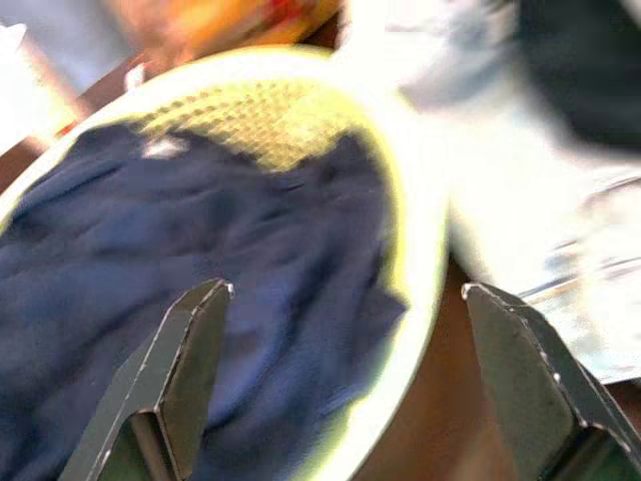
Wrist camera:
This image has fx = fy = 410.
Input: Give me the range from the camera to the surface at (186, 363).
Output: 76 millimetres
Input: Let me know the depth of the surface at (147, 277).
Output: 194 millimetres
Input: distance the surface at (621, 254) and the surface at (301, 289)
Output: 126 millimetres
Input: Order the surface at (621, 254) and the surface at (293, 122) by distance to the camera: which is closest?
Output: The surface at (621, 254)
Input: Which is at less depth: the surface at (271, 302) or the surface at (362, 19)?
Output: The surface at (271, 302)
